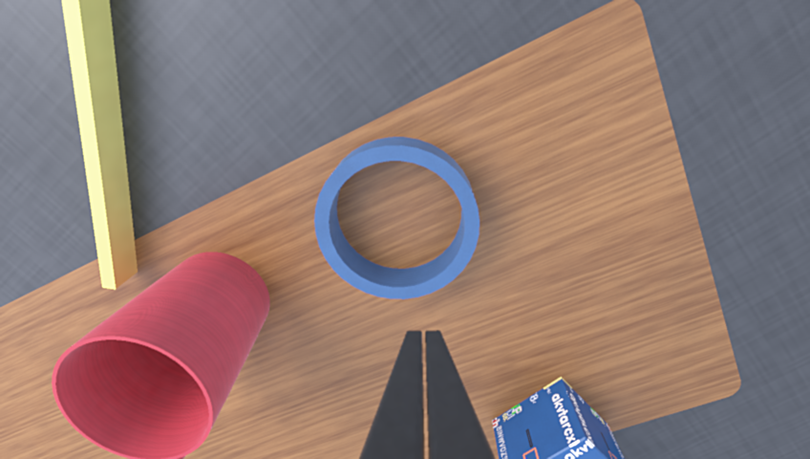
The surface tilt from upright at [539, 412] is 0°.
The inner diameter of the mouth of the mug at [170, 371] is 7cm.
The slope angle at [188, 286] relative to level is 87°.
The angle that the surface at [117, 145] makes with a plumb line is 0°.
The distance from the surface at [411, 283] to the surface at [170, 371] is 16cm.
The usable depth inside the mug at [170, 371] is 9cm.
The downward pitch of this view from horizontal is 68°.
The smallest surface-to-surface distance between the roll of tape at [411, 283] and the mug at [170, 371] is 5cm.
